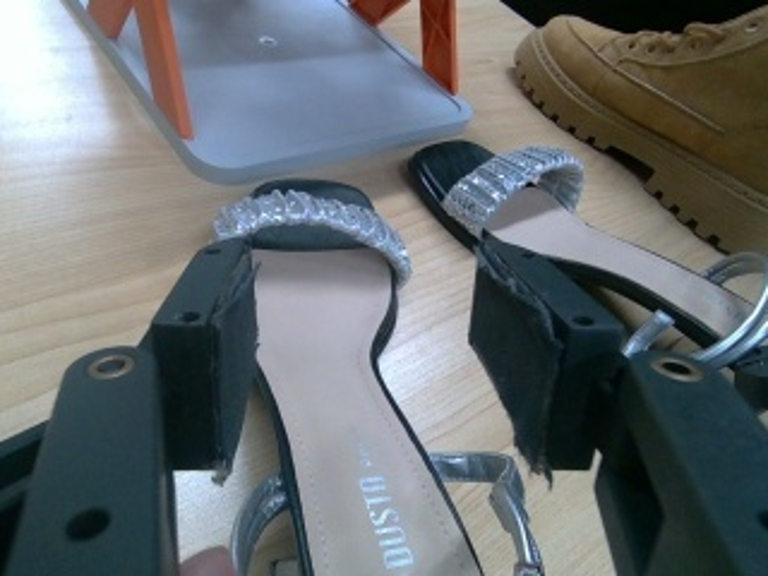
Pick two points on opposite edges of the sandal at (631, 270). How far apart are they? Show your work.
Real span ≈ 20.6 cm
Opposite edges: (414, 156), (765, 340)
Span in the image = √((765 − 414)² + (340 − 156)²) = 396 px
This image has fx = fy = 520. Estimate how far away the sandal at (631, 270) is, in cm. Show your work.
Distance = focal length × real span / span in the image = 520 × 20.6 / 396 = 27.1 cm
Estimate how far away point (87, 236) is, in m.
0.245
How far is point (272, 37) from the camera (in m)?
0.404
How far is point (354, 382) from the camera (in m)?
0.198
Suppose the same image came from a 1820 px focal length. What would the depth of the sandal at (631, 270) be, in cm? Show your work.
Distance = focal length × real span / span in the image = 1820 × 20.6 / 396 = 94.7 cm
